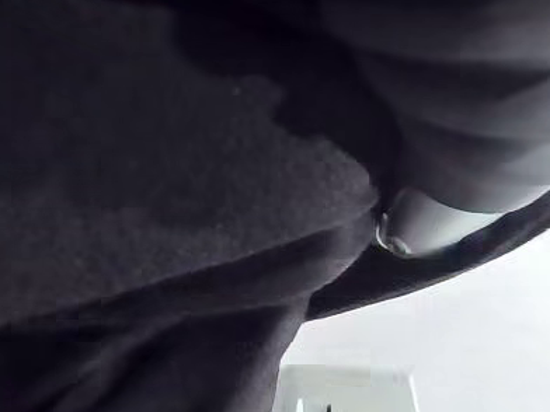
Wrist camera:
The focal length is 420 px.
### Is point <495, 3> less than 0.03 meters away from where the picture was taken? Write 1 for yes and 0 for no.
0

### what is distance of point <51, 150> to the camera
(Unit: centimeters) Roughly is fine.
Close to 8 centimeters.

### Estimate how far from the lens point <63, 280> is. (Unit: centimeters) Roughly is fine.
It's about 8 centimeters away.

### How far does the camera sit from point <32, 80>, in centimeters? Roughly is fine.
Looks like 8 centimeters.

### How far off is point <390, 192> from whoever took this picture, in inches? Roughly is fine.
Maybe 3 inches.

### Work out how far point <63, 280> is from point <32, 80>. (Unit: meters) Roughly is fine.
Around 0.04 meters.

